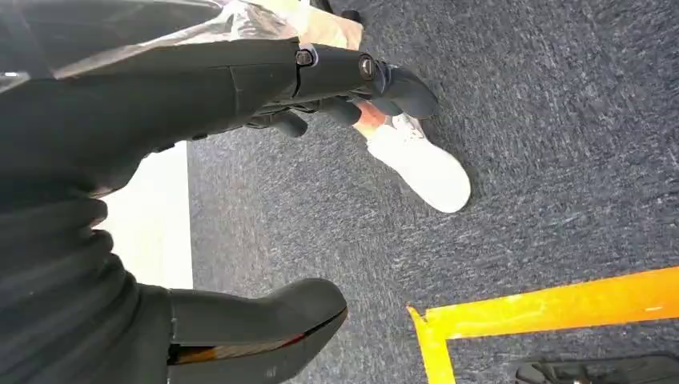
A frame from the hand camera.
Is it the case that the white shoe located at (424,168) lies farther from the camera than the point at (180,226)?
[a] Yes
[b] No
b
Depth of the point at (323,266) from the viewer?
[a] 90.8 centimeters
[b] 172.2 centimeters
a
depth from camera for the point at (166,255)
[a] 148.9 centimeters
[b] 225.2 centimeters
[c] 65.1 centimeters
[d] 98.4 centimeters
a
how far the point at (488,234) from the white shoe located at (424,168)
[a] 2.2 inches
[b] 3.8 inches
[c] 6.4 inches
c
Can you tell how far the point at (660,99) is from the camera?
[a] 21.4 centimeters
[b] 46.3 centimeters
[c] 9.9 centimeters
b
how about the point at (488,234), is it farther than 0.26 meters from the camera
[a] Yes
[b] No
a
